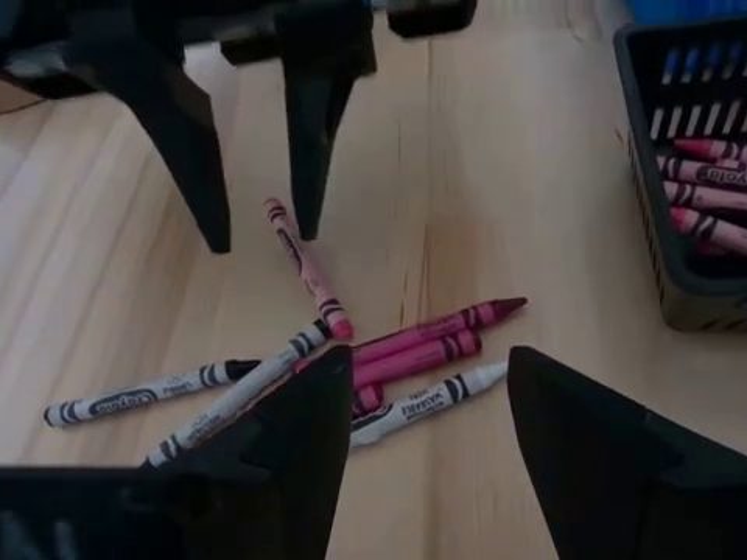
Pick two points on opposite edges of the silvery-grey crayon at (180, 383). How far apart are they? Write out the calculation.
Real size ≈ 9.0 cm
Endpoints: (44, 419), (256, 364)
Apparent size = √((256 - 44)² + (419 - 364)²) = 219 px
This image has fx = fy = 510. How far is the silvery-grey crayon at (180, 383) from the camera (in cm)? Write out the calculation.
Depth = focal length · real size / apparent size = 510 · 9.0 / 219 = 21.0 cm
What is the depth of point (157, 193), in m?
0.270
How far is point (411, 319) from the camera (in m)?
0.199
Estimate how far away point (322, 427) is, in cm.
7.6
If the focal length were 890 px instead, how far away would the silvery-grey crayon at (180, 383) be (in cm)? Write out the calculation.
Depth = focal length · real size / apparent size = 890 · 9.0 / 219 = 36.6 cm
